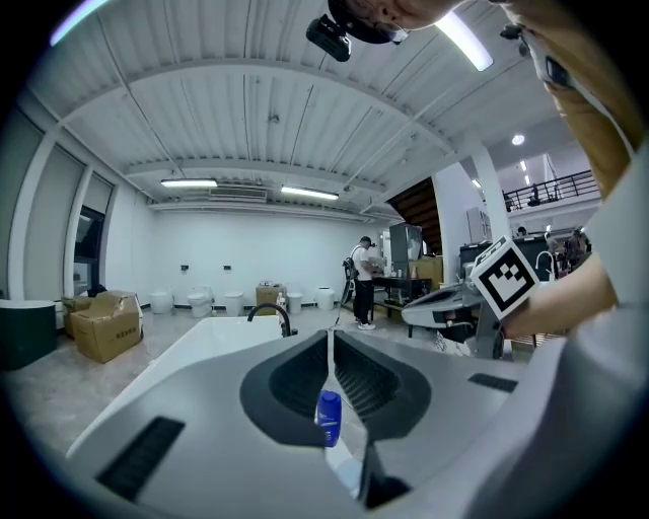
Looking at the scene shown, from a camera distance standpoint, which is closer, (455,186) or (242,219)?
(455,186)

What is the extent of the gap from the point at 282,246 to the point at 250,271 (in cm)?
98.5

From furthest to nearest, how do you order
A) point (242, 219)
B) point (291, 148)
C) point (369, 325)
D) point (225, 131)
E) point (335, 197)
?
point (242, 219), point (335, 197), point (369, 325), point (291, 148), point (225, 131)

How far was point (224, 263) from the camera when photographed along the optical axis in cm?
325.4

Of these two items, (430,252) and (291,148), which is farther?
(430,252)

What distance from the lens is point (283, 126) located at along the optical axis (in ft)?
5.296

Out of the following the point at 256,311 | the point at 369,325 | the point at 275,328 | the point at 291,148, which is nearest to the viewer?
the point at 256,311

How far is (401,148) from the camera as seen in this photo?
77.41 inches

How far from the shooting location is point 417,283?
2004 millimetres

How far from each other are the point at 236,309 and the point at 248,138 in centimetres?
305.8

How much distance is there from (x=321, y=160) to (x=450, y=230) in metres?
2.490

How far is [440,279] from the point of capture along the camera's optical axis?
2.099 metres

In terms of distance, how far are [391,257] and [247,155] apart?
348.0cm

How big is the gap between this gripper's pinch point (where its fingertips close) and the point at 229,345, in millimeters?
1496

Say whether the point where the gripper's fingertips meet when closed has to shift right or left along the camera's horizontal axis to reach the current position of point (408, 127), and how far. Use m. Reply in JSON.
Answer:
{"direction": "right", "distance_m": 1.067}

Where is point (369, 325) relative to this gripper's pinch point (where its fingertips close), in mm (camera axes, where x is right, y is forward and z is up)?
(727, 2357, -1135)

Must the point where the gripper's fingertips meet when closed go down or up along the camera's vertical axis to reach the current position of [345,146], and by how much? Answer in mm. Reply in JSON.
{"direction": "up", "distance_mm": 1764}

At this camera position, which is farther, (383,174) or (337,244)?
(337,244)

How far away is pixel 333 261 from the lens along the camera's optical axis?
4.249 meters

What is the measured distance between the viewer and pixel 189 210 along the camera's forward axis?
117.58 inches

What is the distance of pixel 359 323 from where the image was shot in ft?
8.634

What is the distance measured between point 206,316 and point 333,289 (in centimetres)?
314.5

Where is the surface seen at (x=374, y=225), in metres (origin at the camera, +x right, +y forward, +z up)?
(1.576, 4.890, 1.068)

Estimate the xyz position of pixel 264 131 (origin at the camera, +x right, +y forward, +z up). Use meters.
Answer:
(-0.865, 1.650, 1.737)

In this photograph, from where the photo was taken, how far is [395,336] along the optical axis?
2.075 metres

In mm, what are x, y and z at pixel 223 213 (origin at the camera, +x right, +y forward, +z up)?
(-2594, 3317, 1110)

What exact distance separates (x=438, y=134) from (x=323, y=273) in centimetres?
375.6
